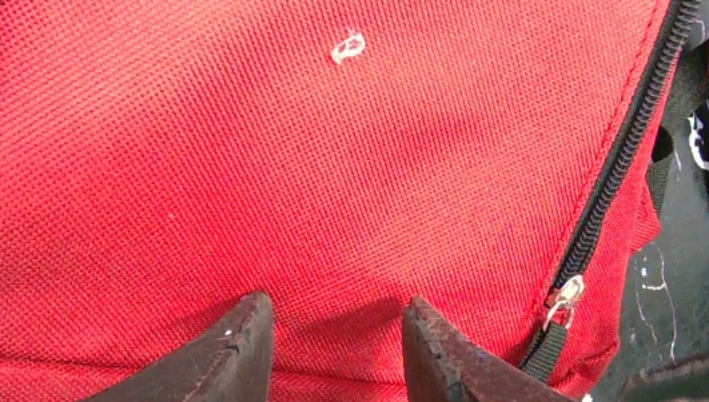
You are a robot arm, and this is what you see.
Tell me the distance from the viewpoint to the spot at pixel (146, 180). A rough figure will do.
12 centimetres
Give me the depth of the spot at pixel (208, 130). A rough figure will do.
12 centimetres
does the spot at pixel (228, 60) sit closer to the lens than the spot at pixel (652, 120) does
yes
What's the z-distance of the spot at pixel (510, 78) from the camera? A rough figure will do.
14 centimetres
